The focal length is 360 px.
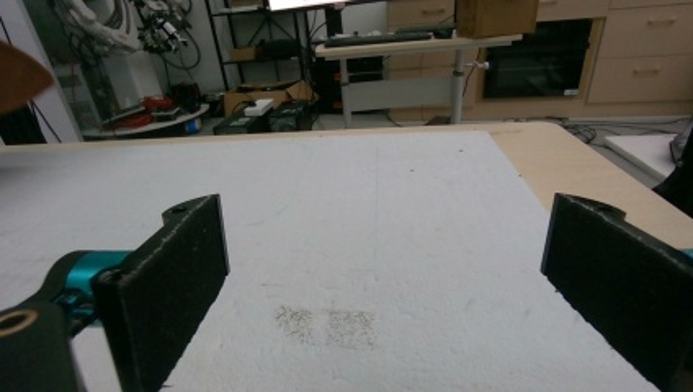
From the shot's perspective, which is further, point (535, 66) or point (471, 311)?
point (535, 66)

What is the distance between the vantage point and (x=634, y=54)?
7.375 ft

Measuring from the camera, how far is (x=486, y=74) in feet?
8.14

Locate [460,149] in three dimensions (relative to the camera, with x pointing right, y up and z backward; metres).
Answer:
(0.135, 0.054, -0.419)

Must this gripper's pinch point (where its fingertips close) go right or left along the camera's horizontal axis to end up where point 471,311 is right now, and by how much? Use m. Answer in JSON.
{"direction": "right", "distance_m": 0.063}

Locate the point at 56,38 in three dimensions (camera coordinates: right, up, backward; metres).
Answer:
(-1.916, 1.040, -2.335)

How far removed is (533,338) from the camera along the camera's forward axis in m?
0.18

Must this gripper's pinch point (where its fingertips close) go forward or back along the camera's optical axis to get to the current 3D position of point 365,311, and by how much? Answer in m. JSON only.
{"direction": "forward", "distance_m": 0.096}

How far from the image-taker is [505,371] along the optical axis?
6.61 inches

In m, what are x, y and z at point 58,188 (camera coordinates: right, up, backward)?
(-0.326, 0.008, -0.399)

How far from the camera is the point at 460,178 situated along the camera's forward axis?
35.2 cm

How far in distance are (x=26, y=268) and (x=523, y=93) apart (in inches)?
109.84

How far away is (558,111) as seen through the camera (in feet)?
8.19

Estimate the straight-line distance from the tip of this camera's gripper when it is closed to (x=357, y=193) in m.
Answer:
0.23

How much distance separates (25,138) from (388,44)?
1.37m

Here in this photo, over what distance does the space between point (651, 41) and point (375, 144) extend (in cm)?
270.9

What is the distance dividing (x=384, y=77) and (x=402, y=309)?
2660mm

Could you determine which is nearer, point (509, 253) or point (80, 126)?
point (509, 253)

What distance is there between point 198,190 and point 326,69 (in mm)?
2704

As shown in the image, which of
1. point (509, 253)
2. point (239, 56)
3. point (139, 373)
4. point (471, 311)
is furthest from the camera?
point (239, 56)

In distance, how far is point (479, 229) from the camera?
27.4cm

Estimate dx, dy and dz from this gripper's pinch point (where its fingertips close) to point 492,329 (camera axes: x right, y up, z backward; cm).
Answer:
(7.0, -6.5, -7.8)

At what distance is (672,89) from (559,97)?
655 mm

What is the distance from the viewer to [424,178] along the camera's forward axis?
0.36m

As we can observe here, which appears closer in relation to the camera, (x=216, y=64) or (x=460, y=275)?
(x=460, y=275)

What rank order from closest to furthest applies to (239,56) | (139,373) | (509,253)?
1. (139,373)
2. (509,253)
3. (239,56)

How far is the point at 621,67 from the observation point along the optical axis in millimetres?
2298
